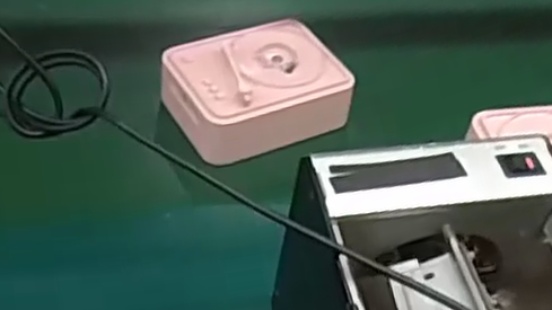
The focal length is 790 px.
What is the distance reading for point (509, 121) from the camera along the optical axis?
0.492 metres

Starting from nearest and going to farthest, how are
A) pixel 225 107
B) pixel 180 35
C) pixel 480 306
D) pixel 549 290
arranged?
pixel 480 306, pixel 549 290, pixel 225 107, pixel 180 35

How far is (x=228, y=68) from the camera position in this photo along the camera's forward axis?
1.948ft

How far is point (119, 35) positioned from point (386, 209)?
1.328 ft

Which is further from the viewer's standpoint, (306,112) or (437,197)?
(306,112)

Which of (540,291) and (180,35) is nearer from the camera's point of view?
(540,291)

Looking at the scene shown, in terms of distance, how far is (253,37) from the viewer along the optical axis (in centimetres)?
62.0

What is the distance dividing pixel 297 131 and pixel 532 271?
0.219 metres

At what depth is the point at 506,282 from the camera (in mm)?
427

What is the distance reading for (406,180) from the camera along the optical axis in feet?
1.206

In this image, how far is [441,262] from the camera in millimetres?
370

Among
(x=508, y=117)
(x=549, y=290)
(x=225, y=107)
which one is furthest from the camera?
(x=225, y=107)

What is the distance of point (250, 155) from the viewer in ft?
1.873

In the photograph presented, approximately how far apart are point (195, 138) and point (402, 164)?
24.0cm

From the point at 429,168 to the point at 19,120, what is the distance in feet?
0.641

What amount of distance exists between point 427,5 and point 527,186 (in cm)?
57.5

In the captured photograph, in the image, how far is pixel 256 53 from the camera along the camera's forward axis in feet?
2.013

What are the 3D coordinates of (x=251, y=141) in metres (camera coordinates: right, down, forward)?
(-0.018, -0.010, 0.567)

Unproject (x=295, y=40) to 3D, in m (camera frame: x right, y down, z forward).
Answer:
(0.015, -0.091, 0.629)

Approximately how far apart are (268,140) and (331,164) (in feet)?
0.692

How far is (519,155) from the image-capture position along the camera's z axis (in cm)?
38.3

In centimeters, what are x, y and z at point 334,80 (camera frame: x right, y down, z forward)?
(4.4, -5.6, 60.1)

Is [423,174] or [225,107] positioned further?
[225,107]
